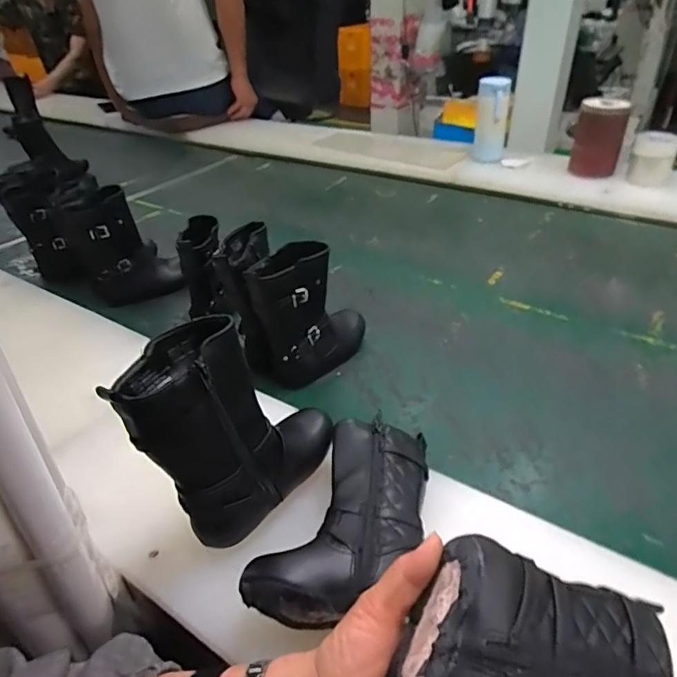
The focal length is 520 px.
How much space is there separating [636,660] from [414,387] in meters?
0.42

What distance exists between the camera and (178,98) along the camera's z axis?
5.867 feet

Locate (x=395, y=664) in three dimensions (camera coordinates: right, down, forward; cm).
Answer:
(3.1, 17.5, 27.9)

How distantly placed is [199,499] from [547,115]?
4.401ft

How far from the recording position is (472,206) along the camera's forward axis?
46.67 inches

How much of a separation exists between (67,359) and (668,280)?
0.97m

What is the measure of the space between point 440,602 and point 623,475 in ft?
1.24

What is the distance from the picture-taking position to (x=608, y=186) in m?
1.14

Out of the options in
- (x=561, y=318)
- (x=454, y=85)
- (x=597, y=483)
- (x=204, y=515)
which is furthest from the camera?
(x=454, y=85)

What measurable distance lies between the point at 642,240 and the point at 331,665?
3.380 ft

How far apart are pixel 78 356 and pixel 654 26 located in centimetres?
212.4

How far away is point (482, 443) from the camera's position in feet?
2.03

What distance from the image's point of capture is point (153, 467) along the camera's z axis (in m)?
0.50

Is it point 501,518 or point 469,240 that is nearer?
point 501,518

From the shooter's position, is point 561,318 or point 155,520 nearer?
point 155,520

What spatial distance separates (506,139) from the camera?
138.1 cm

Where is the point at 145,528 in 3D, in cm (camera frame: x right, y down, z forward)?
(-17.6, 17.3, 47.4)

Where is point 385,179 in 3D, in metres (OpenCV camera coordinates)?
(0.119, -0.405, 1.325)

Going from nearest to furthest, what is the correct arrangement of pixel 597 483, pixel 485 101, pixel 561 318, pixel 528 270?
pixel 597 483
pixel 561 318
pixel 528 270
pixel 485 101

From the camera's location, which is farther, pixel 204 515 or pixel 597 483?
pixel 597 483

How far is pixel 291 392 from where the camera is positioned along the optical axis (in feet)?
2.28

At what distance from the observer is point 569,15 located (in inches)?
47.86

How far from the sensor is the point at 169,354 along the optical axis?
40.8 centimetres
